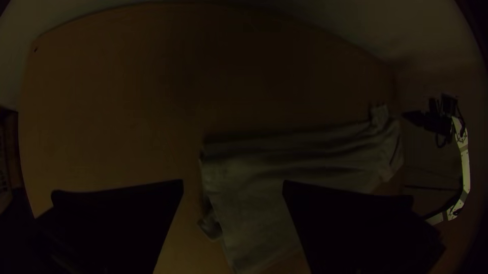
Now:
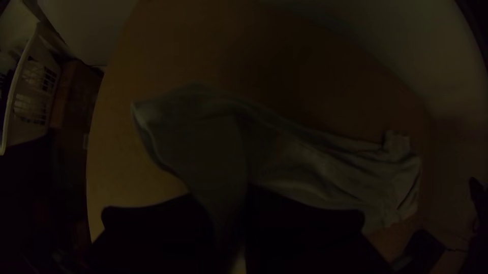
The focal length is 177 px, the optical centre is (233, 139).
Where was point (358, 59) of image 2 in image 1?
[287, 32]
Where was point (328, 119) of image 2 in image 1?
[250, 126]
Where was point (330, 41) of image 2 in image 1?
[243, 21]
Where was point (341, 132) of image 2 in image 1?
[271, 135]
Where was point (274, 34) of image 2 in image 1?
[163, 38]
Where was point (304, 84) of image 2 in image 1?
[208, 93]
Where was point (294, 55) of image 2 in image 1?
[190, 57]
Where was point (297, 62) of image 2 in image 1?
[196, 66]
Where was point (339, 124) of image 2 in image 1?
[267, 126]
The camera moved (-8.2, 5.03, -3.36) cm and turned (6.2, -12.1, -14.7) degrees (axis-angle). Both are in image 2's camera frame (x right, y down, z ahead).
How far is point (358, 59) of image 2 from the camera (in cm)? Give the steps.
Match in image 1: (287, 32)
Lens distortion: too large to triangulate
Estimated depth ≈ 28.0 cm
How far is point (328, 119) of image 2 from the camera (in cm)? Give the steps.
Match in image 1: (250, 126)
Lens distortion: too large to triangulate
Estimated depth ≈ 24.8 cm
